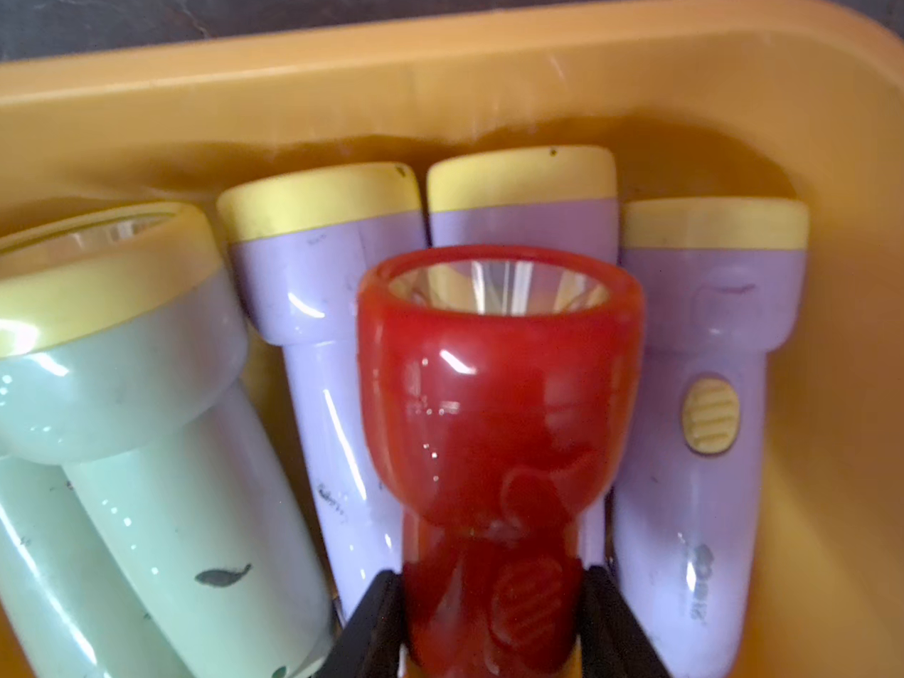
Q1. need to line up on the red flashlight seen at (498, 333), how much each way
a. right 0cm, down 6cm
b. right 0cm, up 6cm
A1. b.

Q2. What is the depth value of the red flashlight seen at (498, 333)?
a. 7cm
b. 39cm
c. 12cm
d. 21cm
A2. a.

